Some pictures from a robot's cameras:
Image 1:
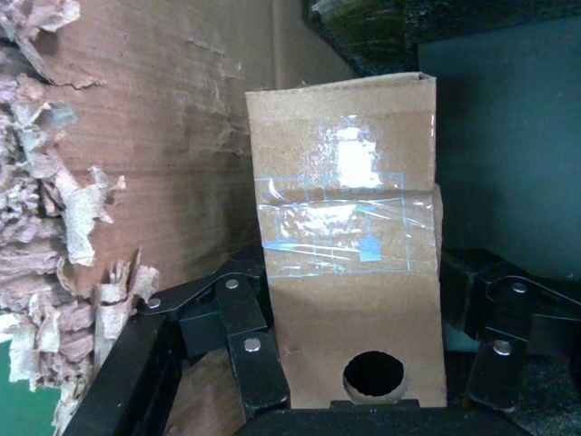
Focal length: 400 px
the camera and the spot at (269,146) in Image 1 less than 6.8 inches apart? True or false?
True
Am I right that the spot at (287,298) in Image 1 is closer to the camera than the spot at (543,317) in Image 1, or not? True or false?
False
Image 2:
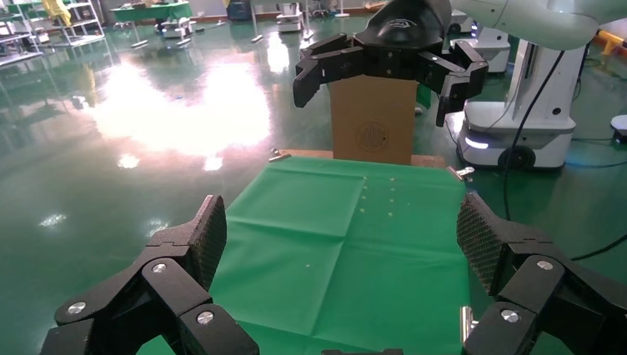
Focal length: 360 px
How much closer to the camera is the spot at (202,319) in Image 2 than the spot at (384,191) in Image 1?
1.1 inches
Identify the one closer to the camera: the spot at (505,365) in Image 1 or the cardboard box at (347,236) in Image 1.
The spot at (505,365) in Image 1
